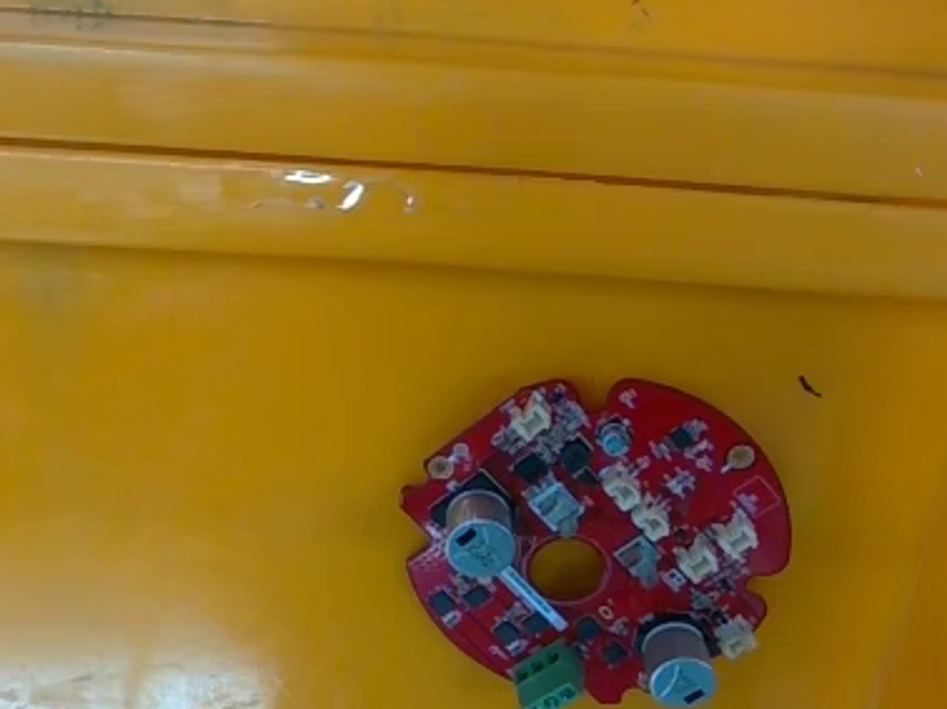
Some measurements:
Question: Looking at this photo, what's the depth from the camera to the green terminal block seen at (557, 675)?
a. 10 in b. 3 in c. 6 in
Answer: a. 10 in

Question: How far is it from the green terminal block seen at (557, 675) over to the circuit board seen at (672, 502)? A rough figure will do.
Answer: 2 in

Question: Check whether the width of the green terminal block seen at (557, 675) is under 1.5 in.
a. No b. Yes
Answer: b. Yes

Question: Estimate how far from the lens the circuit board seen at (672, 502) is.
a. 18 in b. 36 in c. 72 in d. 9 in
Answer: d. 9 in

